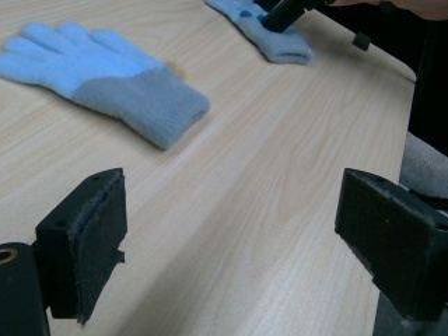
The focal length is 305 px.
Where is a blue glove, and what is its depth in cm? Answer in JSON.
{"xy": [99, 78], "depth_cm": 19.0}
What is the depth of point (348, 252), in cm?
18.5
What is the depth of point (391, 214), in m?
0.075
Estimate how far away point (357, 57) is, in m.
0.369
